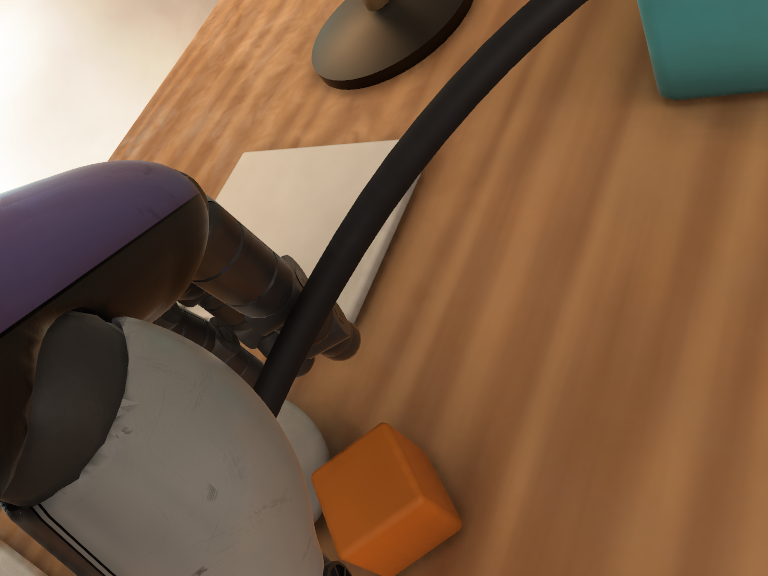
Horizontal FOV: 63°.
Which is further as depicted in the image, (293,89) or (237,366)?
(293,89)

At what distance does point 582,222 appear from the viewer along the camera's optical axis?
1.251 ft

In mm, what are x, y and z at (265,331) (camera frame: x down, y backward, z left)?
(20, -279, 53)

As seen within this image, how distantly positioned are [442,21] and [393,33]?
48 mm

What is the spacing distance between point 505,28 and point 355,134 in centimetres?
31.8

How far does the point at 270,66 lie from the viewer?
0.714 m

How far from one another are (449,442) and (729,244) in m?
0.183

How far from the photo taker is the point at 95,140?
261.9cm

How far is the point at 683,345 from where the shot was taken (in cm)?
31.1

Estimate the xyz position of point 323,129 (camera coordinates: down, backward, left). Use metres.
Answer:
(-0.149, -0.585, 0.057)

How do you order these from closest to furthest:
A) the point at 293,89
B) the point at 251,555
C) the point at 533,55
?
the point at 251,555, the point at 533,55, the point at 293,89

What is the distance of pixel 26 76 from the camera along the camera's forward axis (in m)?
2.387

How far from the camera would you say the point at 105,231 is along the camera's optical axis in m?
0.144

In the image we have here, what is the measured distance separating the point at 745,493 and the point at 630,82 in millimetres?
278

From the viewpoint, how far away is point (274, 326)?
279 mm

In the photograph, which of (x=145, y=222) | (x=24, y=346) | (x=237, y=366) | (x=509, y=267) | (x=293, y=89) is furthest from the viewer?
(x=293, y=89)

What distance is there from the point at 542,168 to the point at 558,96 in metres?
0.068

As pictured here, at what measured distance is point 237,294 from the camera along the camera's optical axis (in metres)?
0.246

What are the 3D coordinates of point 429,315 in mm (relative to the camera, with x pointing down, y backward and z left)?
(18, -401, -29)

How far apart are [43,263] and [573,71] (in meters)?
0.424

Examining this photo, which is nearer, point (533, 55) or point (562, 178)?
point (562, 178)

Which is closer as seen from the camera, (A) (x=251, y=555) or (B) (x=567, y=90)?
(A) (x=251, y=555)

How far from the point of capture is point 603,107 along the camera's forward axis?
42.4 centimetres
